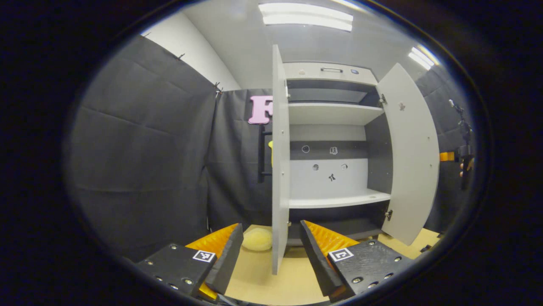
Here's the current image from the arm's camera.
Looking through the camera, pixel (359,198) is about 0.483m away.
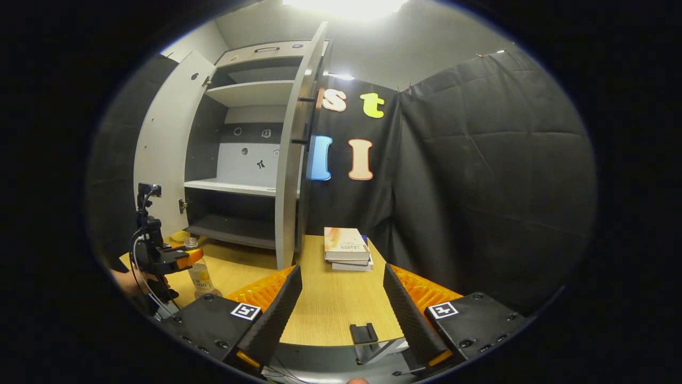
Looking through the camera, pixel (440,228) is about 0.759m away.
